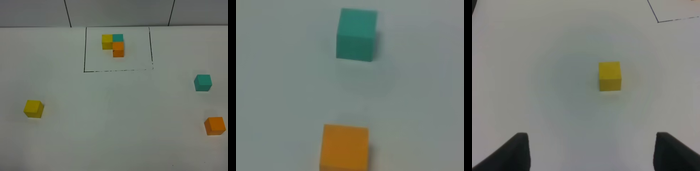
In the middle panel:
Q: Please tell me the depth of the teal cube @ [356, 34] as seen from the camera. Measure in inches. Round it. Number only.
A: 17
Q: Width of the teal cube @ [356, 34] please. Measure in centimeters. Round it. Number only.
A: 4
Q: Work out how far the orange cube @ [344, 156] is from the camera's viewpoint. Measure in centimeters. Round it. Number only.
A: 36
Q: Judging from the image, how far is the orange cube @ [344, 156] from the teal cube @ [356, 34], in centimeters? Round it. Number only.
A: 14
